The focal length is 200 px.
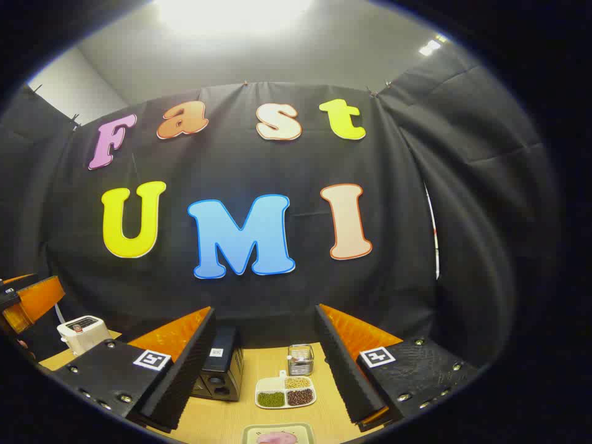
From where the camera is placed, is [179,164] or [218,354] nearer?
[218,354]

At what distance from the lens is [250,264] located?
63.3cm

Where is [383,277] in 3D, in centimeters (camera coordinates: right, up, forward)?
(35.7, -24.0, 70.3)

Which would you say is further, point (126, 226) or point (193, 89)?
point (193, 89)

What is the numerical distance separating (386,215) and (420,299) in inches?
18.27

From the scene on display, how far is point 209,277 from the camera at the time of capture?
1.960 feet

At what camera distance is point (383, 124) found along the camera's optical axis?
0.807m

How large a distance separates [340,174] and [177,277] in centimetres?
74.1

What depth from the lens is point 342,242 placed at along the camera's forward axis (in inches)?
27.17

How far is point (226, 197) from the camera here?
0.637m

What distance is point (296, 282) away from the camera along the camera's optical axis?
65.2 cm

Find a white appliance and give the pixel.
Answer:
[82,333]

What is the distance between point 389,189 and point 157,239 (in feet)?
3.036

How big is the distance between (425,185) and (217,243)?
0.923 meters

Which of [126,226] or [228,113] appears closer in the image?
[126,226]

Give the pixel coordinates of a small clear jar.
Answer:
[300, 360]

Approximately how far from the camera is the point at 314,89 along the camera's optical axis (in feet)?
2.613

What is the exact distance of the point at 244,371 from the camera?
1.459 ft

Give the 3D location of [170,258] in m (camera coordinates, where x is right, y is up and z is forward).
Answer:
(-0.434, -0.145, 0.579)
